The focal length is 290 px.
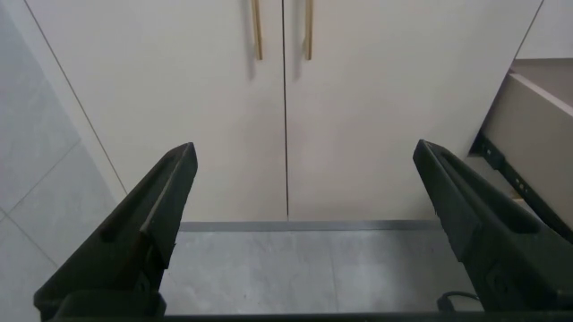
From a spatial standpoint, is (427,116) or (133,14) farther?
(427,116)

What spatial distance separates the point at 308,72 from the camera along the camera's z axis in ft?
1.740

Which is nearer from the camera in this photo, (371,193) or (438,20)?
(438,20)

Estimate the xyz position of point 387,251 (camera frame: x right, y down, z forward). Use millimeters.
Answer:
(289, 251, 838)

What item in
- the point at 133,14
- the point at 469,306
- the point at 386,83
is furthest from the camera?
the point at 469,306

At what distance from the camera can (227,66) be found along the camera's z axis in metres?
0.523

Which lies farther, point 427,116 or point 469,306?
point 469,306

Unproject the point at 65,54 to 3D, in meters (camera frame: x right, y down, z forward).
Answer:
(-0.386, -0.193, 0.510)

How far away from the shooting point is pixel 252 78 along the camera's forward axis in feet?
1.760

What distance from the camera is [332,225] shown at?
87.1 centimetres

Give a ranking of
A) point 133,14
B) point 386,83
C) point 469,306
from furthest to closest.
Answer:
point 469,306 → point 386,83 → point 133,14

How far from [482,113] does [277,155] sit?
1.402 ft

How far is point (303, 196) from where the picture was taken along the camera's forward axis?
73.6cm

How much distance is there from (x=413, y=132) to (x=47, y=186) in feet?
2.372

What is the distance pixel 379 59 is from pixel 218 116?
320 millimetres

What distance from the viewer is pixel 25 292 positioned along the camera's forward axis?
501 mm

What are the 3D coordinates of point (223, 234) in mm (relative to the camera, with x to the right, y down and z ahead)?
(-189, 212, 884)

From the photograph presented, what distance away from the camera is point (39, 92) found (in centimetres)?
52.6

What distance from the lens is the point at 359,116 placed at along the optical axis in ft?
1.933

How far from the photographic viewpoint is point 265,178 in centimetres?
69.6

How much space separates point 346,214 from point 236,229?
1.095ft

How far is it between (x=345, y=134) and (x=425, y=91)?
0.172 metres

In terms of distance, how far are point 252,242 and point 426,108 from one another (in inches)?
22.96
